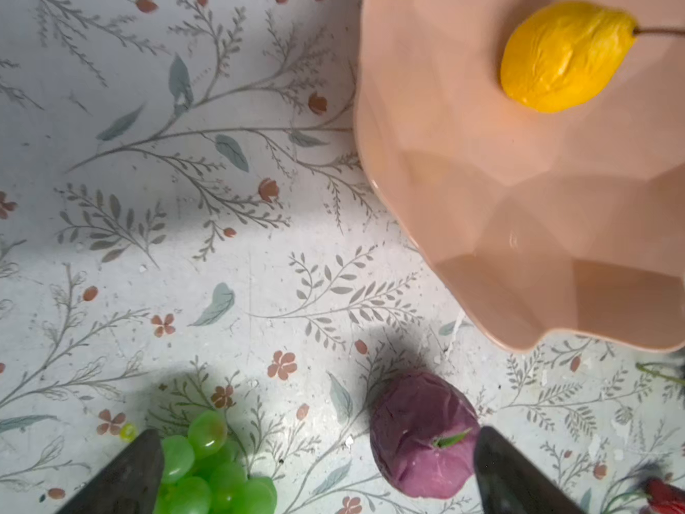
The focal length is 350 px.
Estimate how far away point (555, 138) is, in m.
0.22
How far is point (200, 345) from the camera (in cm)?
19.0
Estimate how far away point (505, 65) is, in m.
0.20
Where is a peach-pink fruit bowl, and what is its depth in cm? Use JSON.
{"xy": [561, 216], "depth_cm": 21.4}
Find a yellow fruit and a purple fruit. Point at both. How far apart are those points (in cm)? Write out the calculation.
Yellow fruit: at (568, 48), depth ≈ 17.6 cm
Purple fruit: at (424, 420), depth ≈ 17.1 cm
Gap in the image plane ≈ 18.9 cm
Depth gap = 17.6 - 17.1 = 0.5 cm
Total distance = √(gap in the image plane² + depth gap²) = √(18.9² + 0.5²) = 18.9 cm
